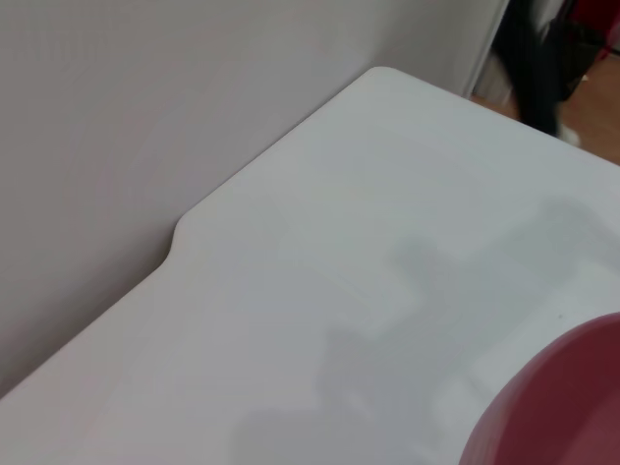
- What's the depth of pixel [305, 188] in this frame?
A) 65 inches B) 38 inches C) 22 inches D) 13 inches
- C
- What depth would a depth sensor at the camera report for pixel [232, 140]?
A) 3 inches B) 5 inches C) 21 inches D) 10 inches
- C
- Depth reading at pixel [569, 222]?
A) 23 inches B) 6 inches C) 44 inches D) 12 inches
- A
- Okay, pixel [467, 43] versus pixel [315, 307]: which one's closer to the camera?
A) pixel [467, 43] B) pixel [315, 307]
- B
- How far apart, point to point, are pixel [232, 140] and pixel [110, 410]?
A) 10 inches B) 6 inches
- A
